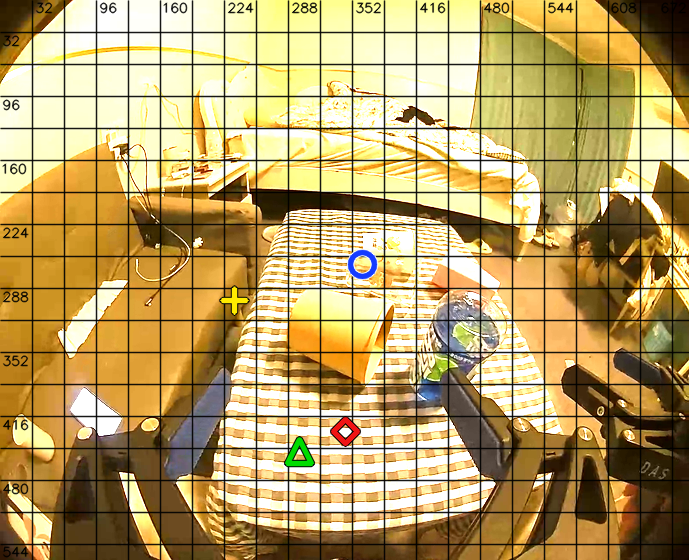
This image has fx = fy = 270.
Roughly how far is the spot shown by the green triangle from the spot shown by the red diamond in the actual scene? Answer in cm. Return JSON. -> {"answer_cm": 4.8}
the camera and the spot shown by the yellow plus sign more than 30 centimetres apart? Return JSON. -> {"answer": true}
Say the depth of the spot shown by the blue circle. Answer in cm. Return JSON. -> {"answer_cm": 41.2}
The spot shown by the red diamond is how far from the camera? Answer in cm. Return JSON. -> {"answer_cm": 23.1}
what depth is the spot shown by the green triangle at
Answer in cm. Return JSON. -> {"answer_cm": 21.1}
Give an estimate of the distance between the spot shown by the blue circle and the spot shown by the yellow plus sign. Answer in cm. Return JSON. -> {"answer_cm": 52.8}
